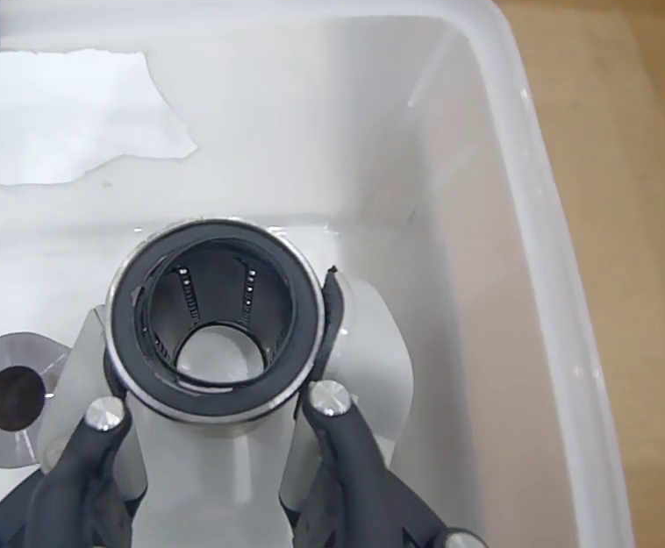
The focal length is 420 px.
By my estimate, the surface at (160, 394) is 87 mm from the camera.
The image puts the surface at (375, 504) at a depth of 70 mm.
The camera's distance to the cardboard box at (651, 256) comes out to 213 mm.
The depth at the surface at (297, 288) is 106 mm.
From the viewpoint of this photo, the surface at (60, 153) is 121 mm away.
